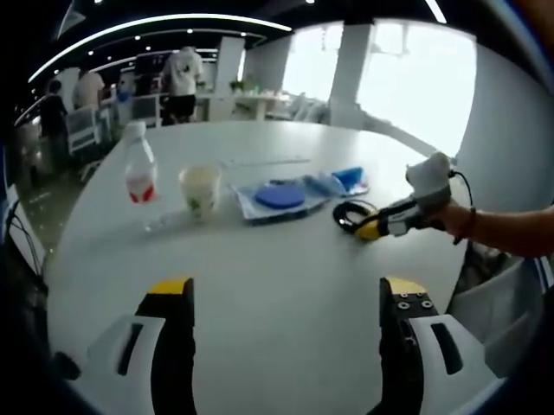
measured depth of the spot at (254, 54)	450 centimeters.
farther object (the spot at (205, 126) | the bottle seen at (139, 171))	The spot at (205, 126).
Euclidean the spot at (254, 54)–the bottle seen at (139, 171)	652 centimeters.
